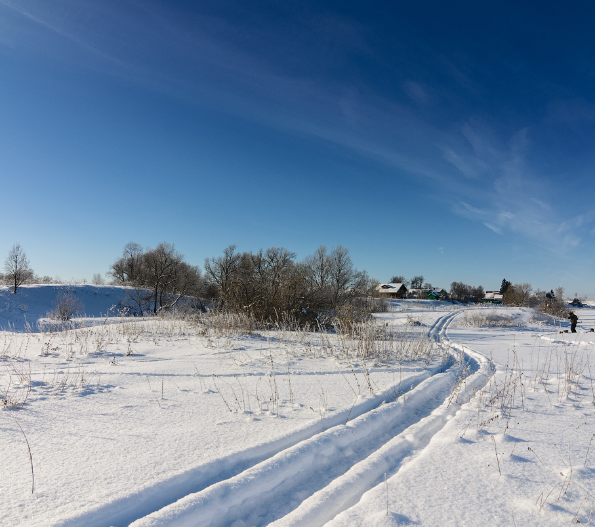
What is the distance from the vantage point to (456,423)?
4.13m

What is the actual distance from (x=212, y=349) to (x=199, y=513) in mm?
5945

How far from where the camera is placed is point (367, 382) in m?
5.67

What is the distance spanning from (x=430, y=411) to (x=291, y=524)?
126 inches

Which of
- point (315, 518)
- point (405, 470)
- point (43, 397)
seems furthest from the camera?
point (43, 397)

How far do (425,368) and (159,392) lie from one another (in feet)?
17.6

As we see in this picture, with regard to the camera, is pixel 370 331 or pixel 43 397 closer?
pixel 43 397

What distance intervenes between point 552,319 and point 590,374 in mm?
28432

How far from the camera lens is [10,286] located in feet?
93.1

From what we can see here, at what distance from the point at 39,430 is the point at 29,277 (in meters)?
48.5

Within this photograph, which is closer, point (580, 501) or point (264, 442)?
point (580, 501)

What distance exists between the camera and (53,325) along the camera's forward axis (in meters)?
12.6

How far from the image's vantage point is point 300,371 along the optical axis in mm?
6354

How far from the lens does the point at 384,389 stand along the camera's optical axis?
538 centimetres

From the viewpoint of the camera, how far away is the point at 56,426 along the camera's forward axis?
3389mm

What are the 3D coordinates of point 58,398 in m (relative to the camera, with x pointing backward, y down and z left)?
(-4.21, 1.78, 3.12)

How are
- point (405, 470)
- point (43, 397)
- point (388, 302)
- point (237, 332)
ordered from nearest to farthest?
1. point (405, 470)
2. point (43, 397)
3. point (237, 332)
4. point (388, 302)

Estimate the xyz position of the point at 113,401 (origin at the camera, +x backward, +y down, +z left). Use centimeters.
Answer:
(-420, 181, 239)

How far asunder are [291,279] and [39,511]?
36.5ft

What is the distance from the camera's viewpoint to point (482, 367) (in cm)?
792

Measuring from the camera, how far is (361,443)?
3.60 meters

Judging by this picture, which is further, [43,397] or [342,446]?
[43,397]

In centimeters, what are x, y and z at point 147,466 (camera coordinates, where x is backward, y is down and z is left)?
(-269, 169, 124)
